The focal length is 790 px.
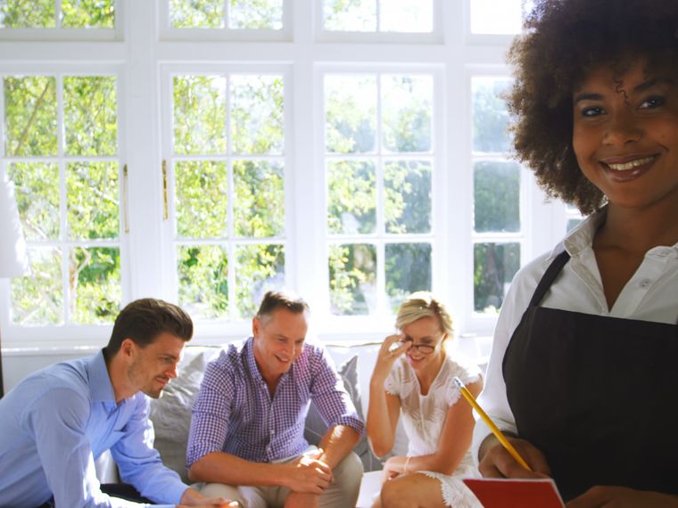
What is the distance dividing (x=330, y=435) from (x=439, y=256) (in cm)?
147

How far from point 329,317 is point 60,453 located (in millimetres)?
2093

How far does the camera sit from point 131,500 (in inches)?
102

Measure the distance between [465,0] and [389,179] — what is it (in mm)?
987

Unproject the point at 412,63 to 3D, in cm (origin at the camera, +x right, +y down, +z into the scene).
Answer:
(37, -97, 398)

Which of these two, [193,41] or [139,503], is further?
[193,41]

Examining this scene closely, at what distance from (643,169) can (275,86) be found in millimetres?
3065

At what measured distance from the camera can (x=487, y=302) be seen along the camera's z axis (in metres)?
4.18

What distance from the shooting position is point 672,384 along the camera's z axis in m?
1.06

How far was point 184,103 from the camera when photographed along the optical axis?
400 centimetres

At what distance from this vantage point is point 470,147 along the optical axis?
4.04 m

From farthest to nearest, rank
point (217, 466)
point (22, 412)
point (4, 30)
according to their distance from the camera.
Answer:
point (4, 30)
point (217, 466)
point (22, 412)

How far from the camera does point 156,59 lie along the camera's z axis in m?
3.92

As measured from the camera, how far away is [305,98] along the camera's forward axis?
13.0 ft

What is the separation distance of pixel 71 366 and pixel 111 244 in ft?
5.69

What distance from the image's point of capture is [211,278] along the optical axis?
4053mm

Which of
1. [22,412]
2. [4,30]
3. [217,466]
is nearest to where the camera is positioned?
[22,412]

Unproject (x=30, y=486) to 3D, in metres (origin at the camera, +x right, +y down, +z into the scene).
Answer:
(-0.86, 0.65, 2.23)

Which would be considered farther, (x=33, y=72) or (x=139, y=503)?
(x=33, y=72)

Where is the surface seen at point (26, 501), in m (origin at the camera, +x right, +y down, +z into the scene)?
(-0.88, 0.70, 2.25)

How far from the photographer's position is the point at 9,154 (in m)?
4.01

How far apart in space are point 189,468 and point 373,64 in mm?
2205

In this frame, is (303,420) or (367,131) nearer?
(303,420)
